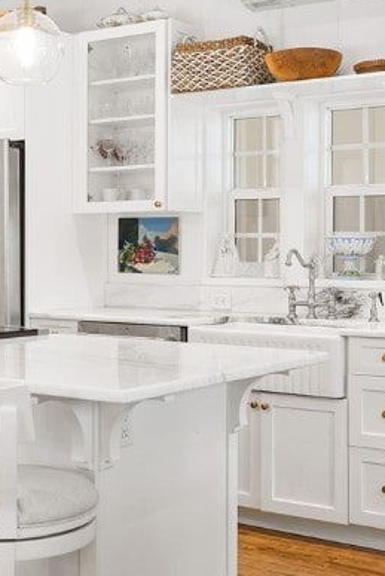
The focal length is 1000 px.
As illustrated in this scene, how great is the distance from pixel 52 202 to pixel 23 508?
9.76 ft

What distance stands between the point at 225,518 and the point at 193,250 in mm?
2202

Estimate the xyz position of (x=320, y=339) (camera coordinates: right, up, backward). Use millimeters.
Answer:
(522, -208, -4147)

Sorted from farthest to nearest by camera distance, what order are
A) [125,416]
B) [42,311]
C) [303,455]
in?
[42,311] > [303,455] > [125,416]

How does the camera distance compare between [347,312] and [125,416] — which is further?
[347,312]

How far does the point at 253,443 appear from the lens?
14.5 feet

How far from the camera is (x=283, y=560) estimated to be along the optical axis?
403 centimetres

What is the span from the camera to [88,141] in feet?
16.9

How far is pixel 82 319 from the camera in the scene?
4807mm

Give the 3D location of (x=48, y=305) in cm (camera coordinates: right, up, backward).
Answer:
(-74, -9, -513)

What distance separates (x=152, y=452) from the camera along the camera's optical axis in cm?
283

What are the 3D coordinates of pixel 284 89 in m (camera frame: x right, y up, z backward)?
(0.43, 0.93, -4.65)

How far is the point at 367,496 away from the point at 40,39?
2273mm

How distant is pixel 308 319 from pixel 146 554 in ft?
6.66

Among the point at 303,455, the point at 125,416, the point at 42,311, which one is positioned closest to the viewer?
the point at 125,416

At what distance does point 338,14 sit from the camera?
4708mm

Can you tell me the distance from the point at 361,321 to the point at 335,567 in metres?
1.13

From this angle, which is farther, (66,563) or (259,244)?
(259,244)

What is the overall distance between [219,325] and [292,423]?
547 mm

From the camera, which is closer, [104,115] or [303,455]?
[303,455]

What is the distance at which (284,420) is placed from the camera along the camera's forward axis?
432 cm

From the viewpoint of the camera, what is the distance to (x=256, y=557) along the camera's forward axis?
13.3 feet

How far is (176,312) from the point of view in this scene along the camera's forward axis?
5106 millimetres
